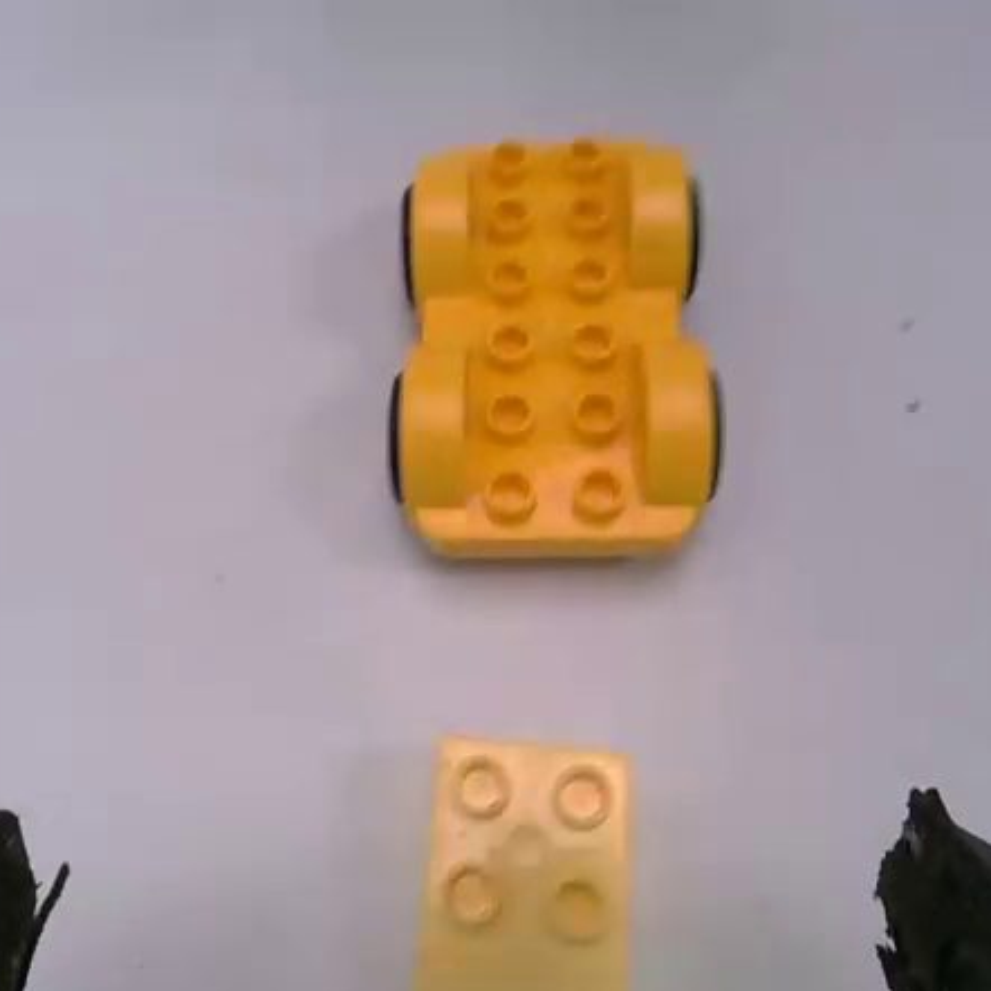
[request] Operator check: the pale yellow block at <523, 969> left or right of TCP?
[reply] right
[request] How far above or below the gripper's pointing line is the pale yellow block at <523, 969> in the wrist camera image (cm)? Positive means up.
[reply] -4.3
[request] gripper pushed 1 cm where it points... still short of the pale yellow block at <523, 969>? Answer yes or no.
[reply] yes
